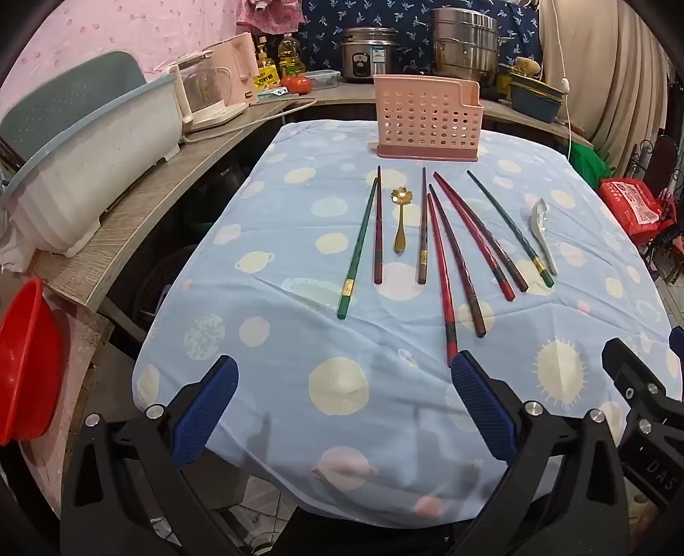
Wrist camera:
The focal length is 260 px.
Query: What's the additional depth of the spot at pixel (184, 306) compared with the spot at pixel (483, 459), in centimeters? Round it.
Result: 12
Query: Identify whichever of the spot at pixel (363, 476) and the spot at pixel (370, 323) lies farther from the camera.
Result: spot at pixel (370, 323)
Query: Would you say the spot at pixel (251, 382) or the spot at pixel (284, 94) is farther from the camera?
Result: spot at pixel (284, 94)
